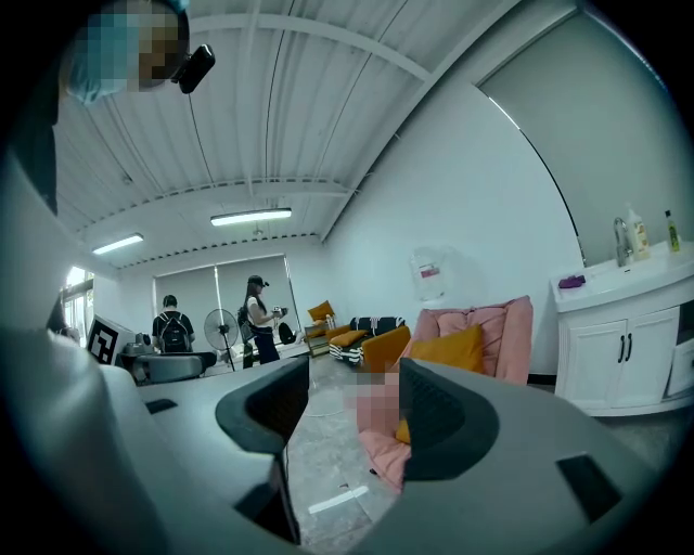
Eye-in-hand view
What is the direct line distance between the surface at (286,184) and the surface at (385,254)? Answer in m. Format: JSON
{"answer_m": 1.78}
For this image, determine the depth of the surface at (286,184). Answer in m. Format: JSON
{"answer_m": 2.12}
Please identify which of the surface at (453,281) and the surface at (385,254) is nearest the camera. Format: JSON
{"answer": "surface at (453,281)"}
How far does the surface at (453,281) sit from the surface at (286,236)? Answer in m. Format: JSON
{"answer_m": 3.82}
